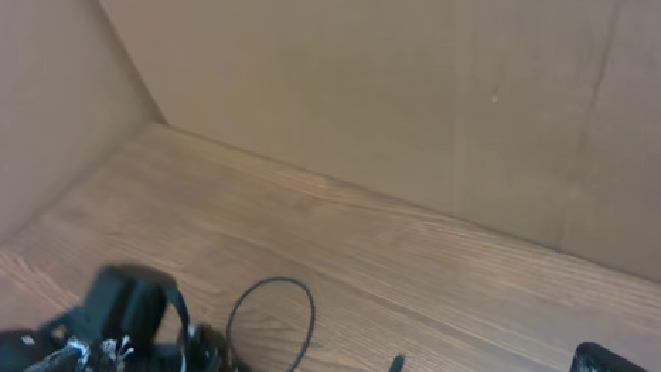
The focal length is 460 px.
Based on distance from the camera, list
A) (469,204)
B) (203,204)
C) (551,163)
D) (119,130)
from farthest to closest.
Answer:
(119,130) → (203,204) → (469,204) → (551,163)

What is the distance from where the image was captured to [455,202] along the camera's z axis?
2.154 ft

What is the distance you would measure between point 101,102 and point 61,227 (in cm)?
27.2

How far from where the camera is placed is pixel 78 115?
3.078 ft

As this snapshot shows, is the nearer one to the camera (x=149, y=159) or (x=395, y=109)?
(x=395, y=109)

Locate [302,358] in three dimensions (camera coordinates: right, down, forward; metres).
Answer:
(-0.035, 0.218, 0.577)

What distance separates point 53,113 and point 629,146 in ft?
3.12

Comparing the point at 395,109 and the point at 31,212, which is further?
the point at 31,212

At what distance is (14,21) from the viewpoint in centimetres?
80.7

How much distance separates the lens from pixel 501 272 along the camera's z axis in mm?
597

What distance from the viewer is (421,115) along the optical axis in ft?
1.90

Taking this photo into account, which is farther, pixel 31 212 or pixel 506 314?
pixel 31 212

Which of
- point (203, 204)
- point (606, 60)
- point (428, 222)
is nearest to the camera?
point (606, 60)

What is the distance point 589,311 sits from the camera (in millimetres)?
533

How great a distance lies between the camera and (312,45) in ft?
1.99

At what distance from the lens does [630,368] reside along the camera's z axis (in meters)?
0.07

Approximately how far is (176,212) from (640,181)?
0.70m

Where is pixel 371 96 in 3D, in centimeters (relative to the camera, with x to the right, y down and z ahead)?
(5.5, -11.7, 60.7)

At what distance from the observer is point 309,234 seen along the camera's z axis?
0.72 meters

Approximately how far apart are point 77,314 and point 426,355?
376mm

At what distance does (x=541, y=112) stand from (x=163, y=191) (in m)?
0.67

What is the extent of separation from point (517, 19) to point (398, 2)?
126 millimetres

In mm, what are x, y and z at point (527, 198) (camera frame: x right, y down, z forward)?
(249, 16, 570)
